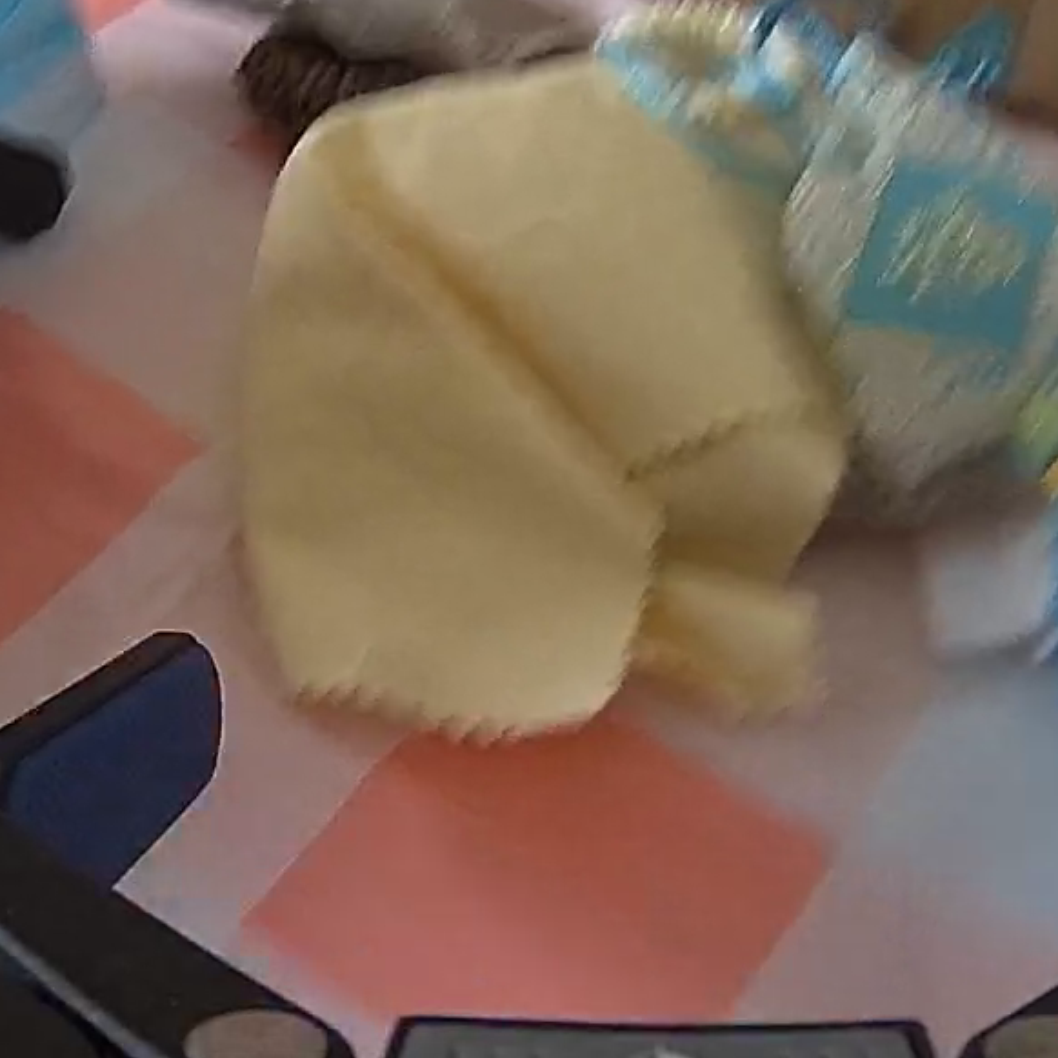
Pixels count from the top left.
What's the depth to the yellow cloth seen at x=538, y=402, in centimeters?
approx. 18.7 cm
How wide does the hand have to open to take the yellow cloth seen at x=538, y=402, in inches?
approx. 3.3 in
